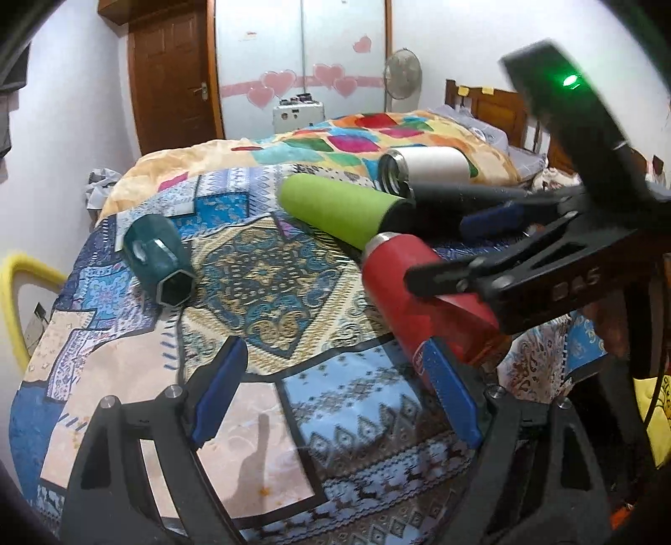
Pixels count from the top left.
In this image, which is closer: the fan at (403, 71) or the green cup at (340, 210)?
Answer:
The green cup
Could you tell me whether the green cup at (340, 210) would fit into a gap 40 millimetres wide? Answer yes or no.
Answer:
No
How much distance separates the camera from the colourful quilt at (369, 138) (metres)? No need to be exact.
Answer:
0.85 metres
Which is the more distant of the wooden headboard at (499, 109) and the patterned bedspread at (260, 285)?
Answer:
The wooden headboard
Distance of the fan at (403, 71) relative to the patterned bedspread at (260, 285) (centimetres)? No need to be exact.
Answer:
196 centimetres
